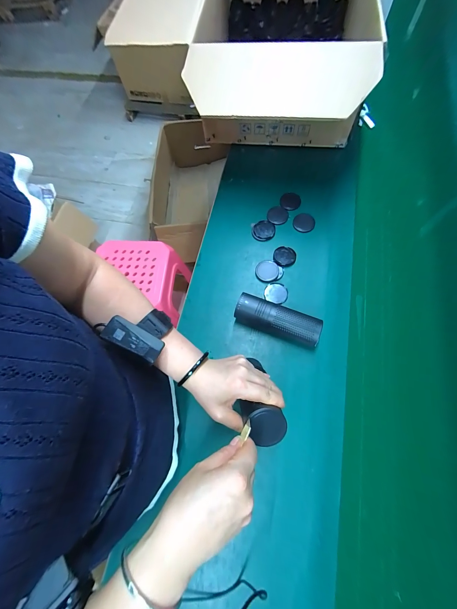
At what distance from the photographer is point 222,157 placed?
147.2cm

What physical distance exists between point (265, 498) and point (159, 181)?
152.9 centimetres

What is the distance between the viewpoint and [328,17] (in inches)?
31.56

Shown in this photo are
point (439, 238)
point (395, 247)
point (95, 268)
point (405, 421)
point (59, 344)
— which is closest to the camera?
point (59, 344)

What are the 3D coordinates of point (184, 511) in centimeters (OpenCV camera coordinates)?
(-3.8, 17.6, 20.9)

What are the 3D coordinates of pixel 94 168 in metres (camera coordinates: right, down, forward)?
(-0.977, -0.993, 1.790)

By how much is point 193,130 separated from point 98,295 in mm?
1368

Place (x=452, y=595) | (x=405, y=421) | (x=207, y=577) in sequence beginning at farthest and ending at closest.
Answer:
1. (x=405, y=421)
2. (x=452, y=595)
3. (x=207, y=577)

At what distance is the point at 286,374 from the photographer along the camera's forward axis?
49.6 centimetres

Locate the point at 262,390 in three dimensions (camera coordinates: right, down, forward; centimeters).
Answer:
(4.3, 10.9, 31.1)

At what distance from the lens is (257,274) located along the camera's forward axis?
55.6 cm

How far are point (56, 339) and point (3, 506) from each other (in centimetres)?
9.1

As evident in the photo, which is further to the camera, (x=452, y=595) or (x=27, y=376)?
(x=452, y=595)

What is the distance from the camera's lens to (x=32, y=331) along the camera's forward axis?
15.2 centimetres

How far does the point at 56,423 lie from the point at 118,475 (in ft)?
0.427

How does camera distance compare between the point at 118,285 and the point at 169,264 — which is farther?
the point at 169,264

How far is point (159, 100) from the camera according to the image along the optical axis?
1768 mm

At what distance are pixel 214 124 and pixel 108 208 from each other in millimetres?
1255

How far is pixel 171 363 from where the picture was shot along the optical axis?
1.073 ft

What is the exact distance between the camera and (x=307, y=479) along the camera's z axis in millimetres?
417

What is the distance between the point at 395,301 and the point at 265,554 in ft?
5.460

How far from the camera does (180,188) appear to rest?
142.3 cm
